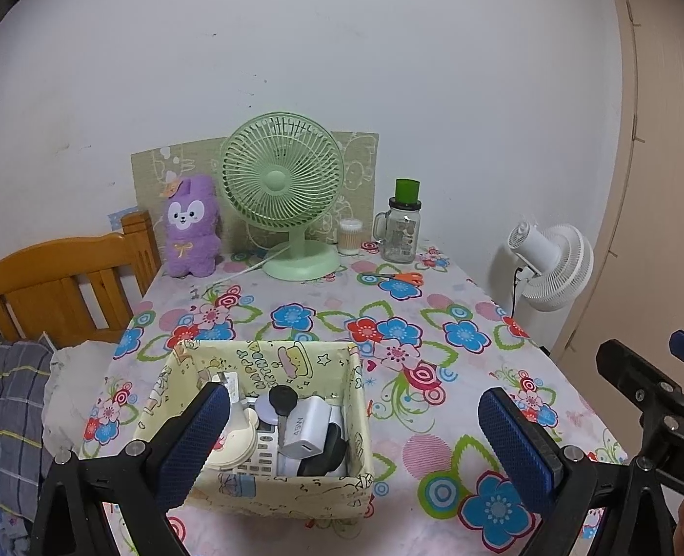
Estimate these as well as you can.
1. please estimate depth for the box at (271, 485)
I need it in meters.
0.164 m
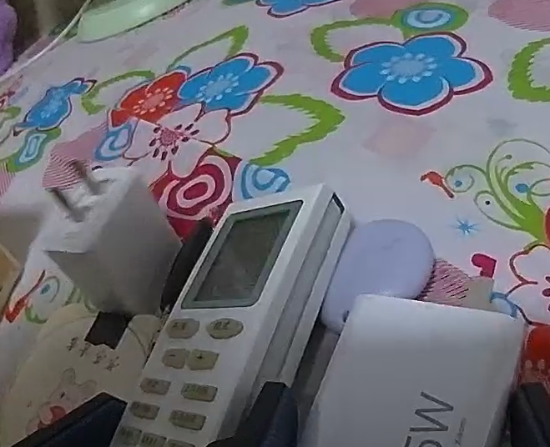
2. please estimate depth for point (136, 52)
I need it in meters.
0.408 m
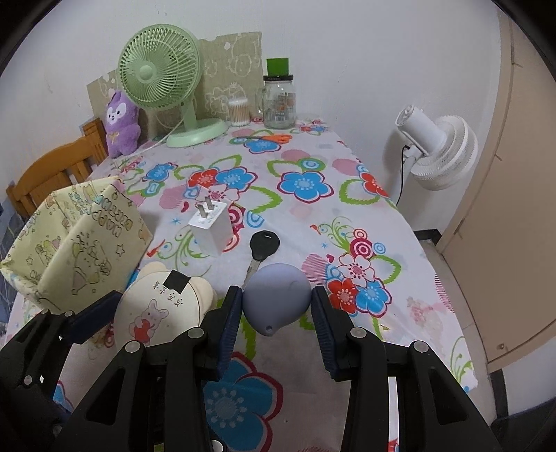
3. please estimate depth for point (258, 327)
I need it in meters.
0.109 m
